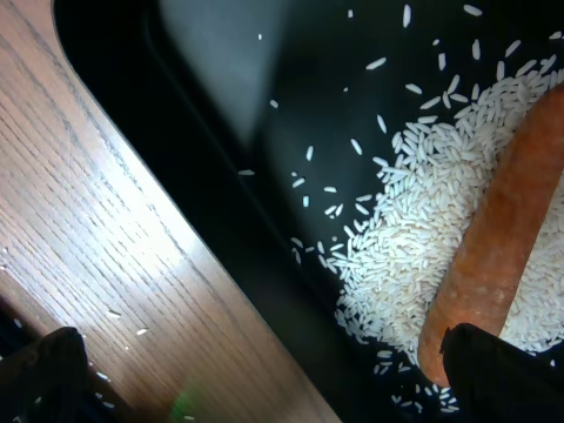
(1) Distance of the black tray seen at column 181, row 72 from the lens?
Solution: 14.7 cm
(2) Distance of the carrot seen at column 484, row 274 from the lens?
Solution: 14.5 cm
(3) Q: lateral offset of the black tray seen at column 181, row 72 from the end effector's fingertips.
Solution: left: 3.0 cm
(4) How far left or right should I steer the arm to line up with the carrot?
Solution: right: 8.6 cm
